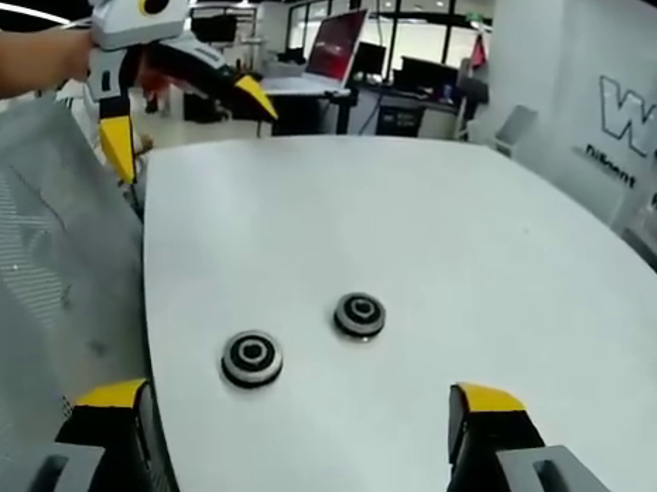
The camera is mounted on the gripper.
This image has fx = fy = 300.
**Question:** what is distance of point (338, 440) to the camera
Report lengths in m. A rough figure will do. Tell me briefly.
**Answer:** It's 0.17 metres away.

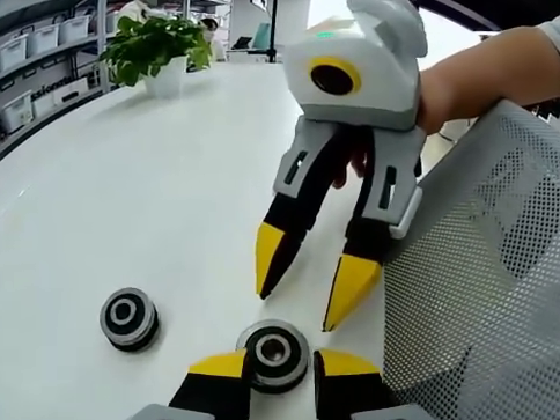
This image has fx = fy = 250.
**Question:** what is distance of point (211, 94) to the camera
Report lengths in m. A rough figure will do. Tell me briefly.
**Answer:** It's 0.64 metres away.

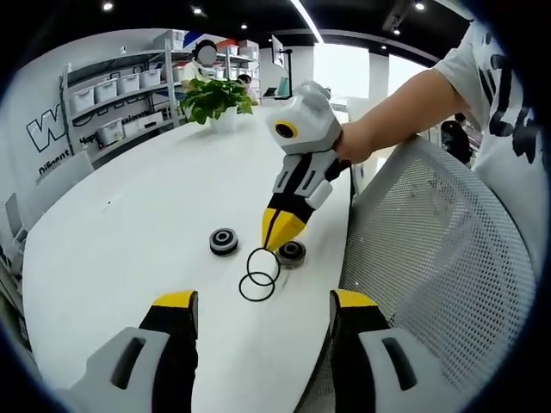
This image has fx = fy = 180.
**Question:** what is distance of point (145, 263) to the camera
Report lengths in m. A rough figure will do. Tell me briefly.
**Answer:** It's 0.23 metres away.

